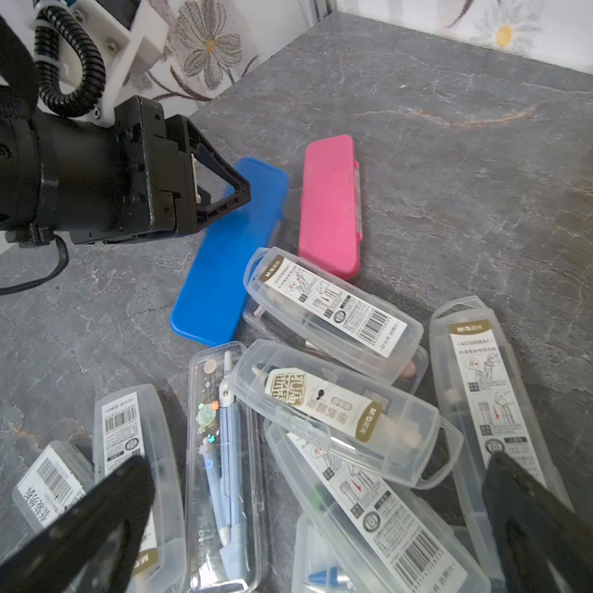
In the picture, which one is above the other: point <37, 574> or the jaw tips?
The jaw tips

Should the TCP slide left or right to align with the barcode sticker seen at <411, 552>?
right

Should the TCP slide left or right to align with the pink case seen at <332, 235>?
right

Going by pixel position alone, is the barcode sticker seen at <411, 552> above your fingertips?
Nope

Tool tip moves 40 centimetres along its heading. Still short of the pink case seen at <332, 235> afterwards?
Nope

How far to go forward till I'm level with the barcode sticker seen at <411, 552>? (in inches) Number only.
0.7

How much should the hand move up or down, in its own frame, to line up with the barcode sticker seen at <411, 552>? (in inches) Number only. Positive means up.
-2.8

